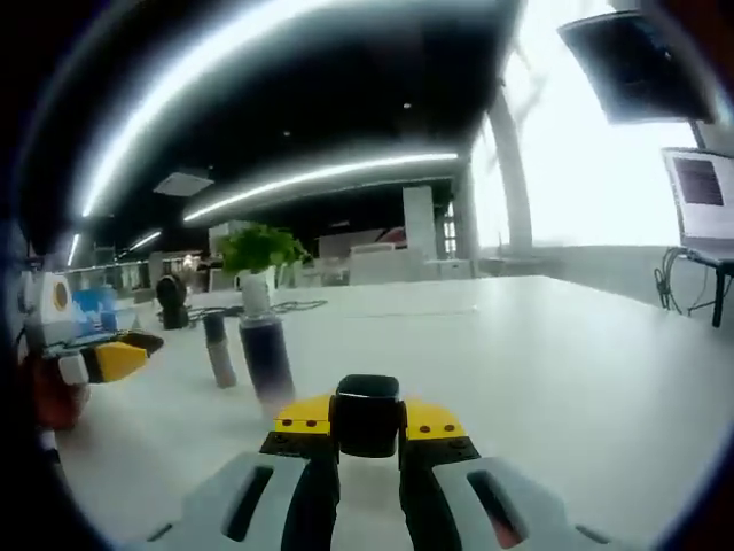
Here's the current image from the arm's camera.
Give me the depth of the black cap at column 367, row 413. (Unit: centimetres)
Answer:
Roughly 9.1 centimetres.
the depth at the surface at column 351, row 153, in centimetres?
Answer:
Roughly 342.4 centimetres.
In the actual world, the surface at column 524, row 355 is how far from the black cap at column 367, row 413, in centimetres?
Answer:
Roughly 25.1 centimetres.
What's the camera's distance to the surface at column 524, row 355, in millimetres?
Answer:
Roughly 254 millimetres.
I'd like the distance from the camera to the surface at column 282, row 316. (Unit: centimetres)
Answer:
Roughly 57.8 centimetres.
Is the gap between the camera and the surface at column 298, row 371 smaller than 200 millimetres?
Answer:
No.
